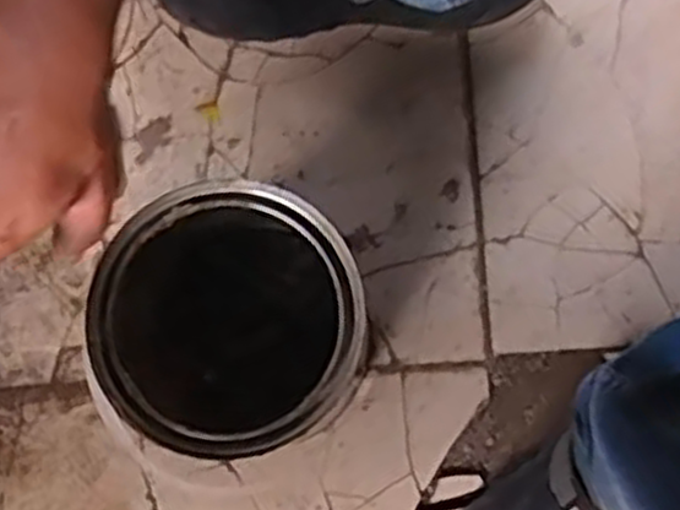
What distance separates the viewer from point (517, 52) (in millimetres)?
692

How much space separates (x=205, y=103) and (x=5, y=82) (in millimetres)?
328

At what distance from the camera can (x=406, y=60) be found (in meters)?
0.696

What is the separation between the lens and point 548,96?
2.250 ft

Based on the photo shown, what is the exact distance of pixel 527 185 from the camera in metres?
0.678

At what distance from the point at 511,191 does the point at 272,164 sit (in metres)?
0.173

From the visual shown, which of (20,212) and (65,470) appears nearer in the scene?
(20,212)

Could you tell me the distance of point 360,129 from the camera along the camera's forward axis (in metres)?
0.695

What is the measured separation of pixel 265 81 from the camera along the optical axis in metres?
0.707

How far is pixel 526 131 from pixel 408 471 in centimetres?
25.3

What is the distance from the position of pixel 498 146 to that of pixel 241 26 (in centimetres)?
20.3

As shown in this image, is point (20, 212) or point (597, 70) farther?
point (597, 70)

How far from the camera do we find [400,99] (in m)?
0.694

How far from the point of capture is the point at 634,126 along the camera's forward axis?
67.7 centimetres

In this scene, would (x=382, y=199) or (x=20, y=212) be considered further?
(x=382, y=199)

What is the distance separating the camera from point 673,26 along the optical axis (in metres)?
0.686

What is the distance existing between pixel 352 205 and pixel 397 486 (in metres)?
0.199

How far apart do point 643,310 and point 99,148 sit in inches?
15.81

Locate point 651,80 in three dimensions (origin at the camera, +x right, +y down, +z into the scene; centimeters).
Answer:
(22.2, -12.5, 68.2)

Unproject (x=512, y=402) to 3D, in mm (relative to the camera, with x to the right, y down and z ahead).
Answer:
(120, 103, 664)

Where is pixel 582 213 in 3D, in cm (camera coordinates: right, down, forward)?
(17.1, -2.9, 67.2)
